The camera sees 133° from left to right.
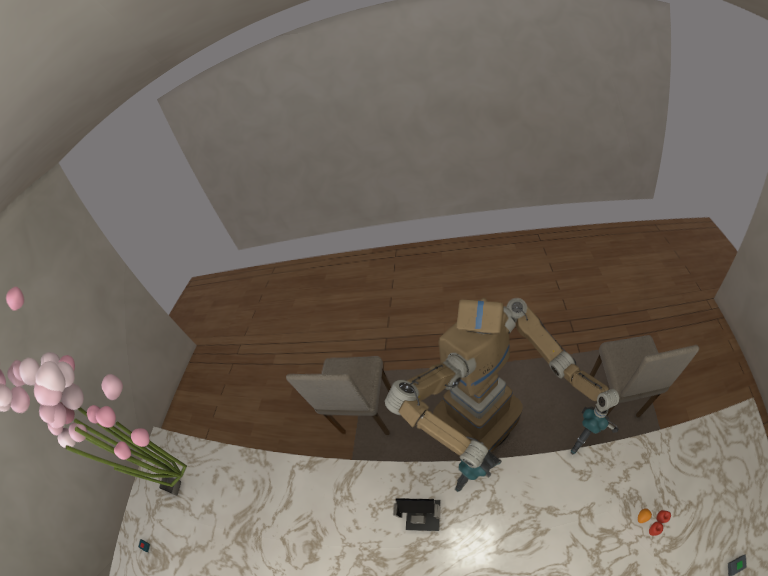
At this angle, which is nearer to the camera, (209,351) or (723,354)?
(723,354)

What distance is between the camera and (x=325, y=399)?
1.926 meters

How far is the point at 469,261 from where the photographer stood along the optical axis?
350.1cm

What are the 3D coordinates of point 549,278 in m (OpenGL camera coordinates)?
(1.665, 0.096, -3.043)

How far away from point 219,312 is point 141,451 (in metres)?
3.254

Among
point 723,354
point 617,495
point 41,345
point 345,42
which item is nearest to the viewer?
point 617,495

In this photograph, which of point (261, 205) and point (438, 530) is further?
point (261, 205)

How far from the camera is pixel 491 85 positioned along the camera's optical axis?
2.938 metres

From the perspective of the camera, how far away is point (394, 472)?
1322 mm

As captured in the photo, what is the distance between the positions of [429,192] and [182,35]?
11.346ft

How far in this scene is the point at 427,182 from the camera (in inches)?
153.62

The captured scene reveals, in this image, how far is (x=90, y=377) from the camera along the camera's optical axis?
2111 millimetres

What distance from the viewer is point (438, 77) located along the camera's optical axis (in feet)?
9.710

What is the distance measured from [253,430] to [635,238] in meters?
4.565

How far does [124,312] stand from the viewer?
2.626 m

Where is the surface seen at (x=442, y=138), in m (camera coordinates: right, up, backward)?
(0.667, 1.704, -3.467)

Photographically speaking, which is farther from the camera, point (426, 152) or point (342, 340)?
point (426, 152)

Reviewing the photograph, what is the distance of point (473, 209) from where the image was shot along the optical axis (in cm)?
410.1

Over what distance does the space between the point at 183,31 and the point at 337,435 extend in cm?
271.0

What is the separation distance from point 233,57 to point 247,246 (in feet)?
9.498

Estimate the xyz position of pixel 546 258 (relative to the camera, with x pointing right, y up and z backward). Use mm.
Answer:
(1741, 316, -3242)

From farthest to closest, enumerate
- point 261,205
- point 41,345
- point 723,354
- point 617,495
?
point 261,205, point 723,354, point 41,345, point 617,495

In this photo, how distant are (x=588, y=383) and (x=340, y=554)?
50.15 inches
